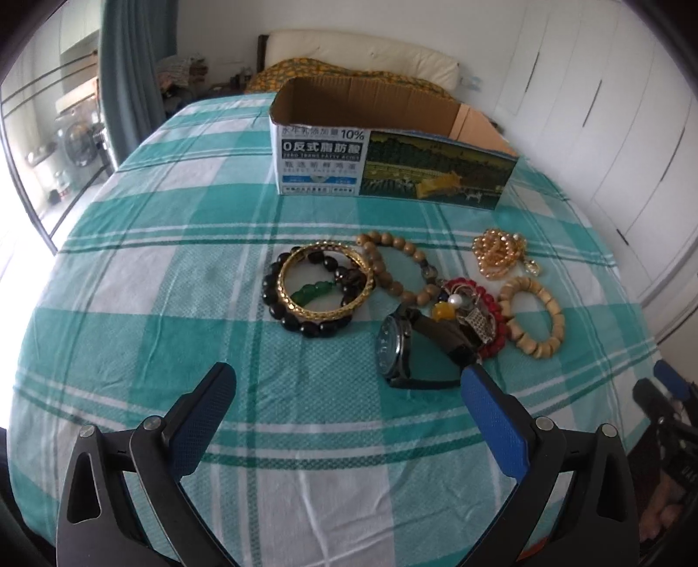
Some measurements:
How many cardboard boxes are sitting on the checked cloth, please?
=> One.
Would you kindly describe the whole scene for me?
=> Several bracelets, some beaded, and a dark wristwatch lie on a green and white checked cloth, with an open cardboard box behind them. The cloth seems to cover a bed, as there is a pale padded headboard at the far end. White cabinet doors line the right side, and a blue-grey curtain hangs on the left.
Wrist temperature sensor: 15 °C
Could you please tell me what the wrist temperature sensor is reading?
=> 15 °C.
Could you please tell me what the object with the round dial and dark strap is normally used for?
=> Telling the time.
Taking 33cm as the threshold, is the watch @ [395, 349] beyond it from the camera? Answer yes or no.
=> no
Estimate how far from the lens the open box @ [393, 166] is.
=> roughly 25.2cm
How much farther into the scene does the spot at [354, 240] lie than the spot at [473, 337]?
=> roughly 6.3cm
